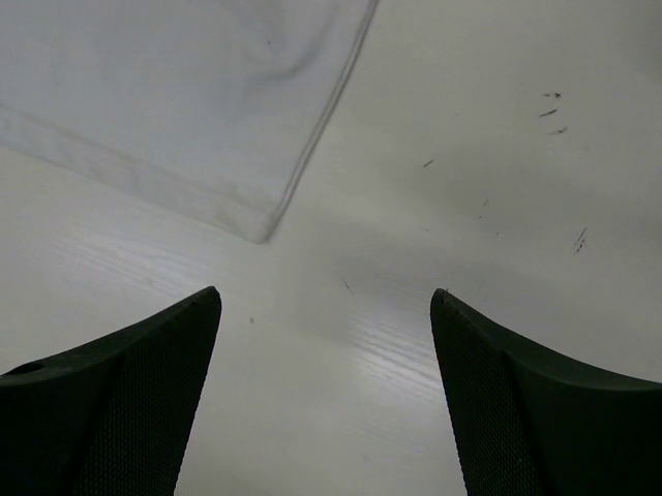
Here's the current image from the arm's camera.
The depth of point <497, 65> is 24.7 cm.
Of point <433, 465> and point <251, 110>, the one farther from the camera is point <433, 465>.
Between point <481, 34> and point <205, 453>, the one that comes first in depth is point <481, 34>.
